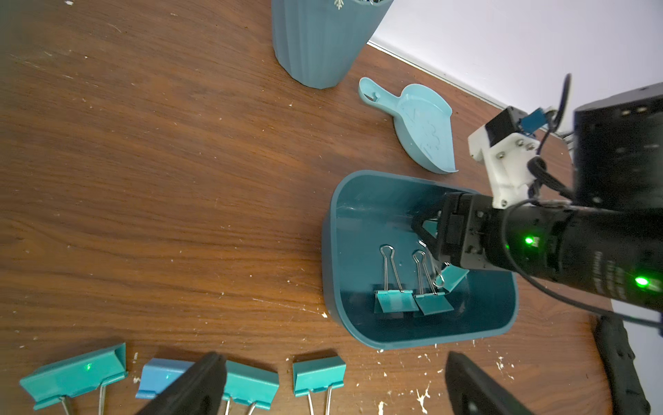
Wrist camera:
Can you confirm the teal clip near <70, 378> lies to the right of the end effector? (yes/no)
no

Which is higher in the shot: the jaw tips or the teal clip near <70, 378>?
In the shot, the jaw tips appear higher than the teal clip near <70, 378>.

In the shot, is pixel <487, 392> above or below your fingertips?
Pixel <487, 392> appears below the fingertips in the shot.

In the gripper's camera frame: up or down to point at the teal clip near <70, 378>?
From the wrist cam's viewpoint, getting the tool on the teal clip near <70, 378> means going down.

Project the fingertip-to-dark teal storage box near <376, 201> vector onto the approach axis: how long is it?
Ignoring sideways offset, the dark teal storage box near <376, 201> is ahead of the fingertips along the approach axis by 218 millimetres.

